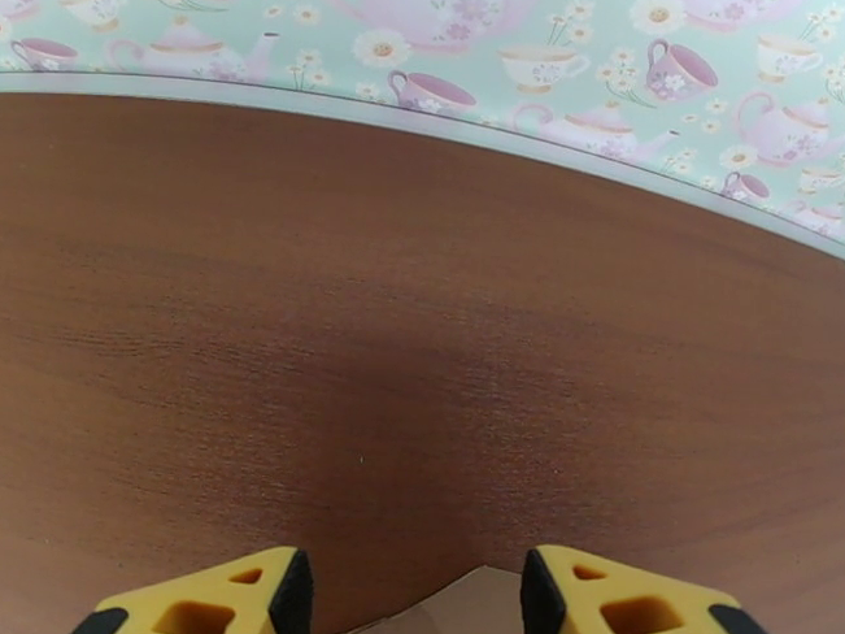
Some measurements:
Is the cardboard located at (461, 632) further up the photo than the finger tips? no
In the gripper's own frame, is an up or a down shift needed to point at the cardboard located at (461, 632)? down
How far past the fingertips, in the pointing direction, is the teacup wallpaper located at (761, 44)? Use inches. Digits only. 11.1
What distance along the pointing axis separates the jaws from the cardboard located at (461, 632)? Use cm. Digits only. 9.4
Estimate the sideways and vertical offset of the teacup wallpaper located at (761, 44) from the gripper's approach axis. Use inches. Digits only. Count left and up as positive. (-9.4, 4.1)
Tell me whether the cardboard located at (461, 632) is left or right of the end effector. right
